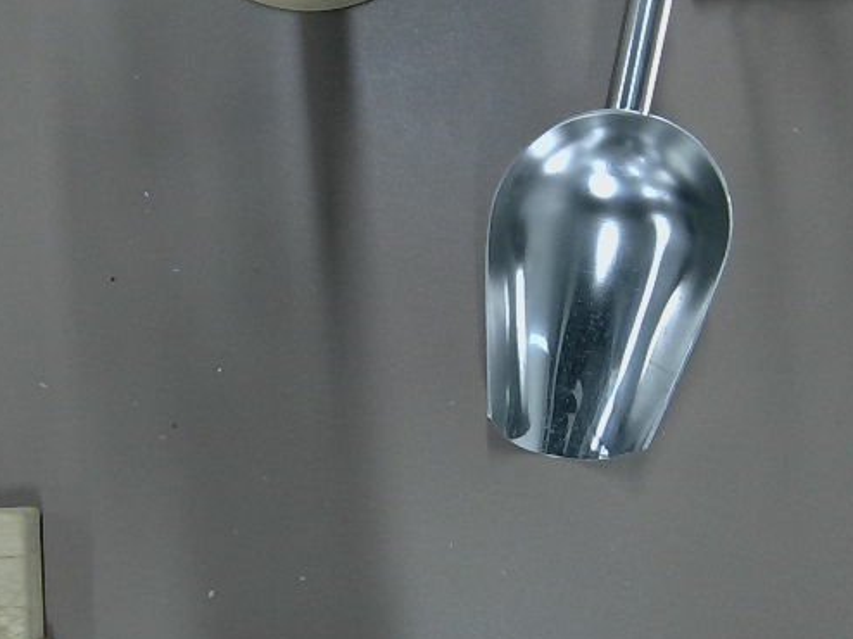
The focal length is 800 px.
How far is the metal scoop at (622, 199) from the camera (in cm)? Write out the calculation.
Physical size ≈ 9.3 cm
Edge pixels: (502, 184), (729, 214)
Size in the image = √((729 - 502)² + (214 - 184)²) = 229 px
Depth = focal length · physical size / size in the image = 800 · 9.3 / 229 = 32.5 cm
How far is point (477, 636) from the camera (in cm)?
36.0
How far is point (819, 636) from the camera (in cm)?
35.0
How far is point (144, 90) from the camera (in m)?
0.386
